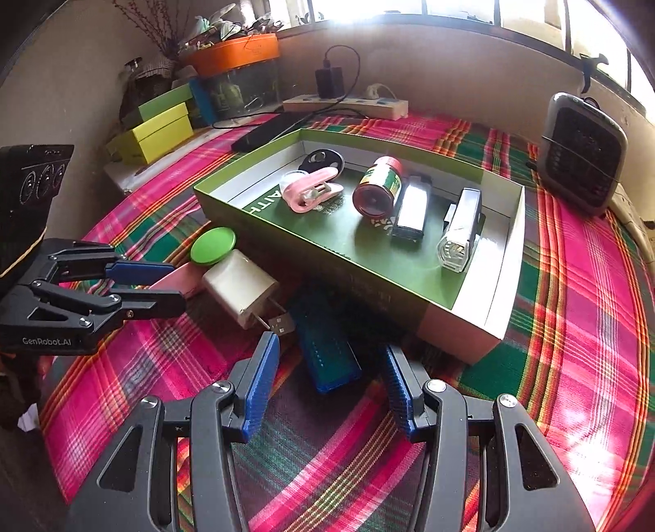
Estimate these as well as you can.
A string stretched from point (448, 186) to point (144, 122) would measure 0.585 m.
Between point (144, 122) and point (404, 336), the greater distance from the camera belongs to point (144, 122).
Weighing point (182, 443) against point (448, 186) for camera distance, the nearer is point (182, 443).
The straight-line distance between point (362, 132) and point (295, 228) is 0.221 m.
